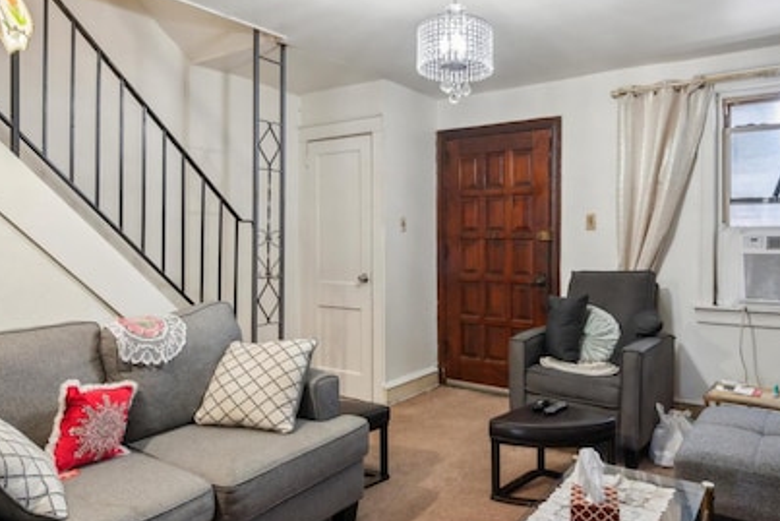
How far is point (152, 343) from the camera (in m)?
2.377
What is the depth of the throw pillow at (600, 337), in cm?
360.5
